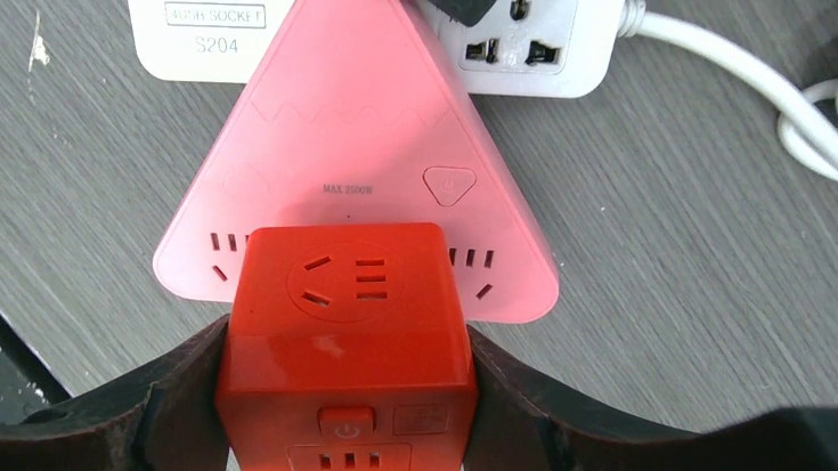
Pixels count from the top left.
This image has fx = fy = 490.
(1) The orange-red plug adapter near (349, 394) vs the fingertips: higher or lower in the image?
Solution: Lower
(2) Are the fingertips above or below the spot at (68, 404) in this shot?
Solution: Above
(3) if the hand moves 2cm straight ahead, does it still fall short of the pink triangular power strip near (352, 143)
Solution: Yes
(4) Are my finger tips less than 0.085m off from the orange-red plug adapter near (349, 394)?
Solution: Yes
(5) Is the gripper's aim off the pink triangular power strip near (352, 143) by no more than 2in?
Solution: Yes
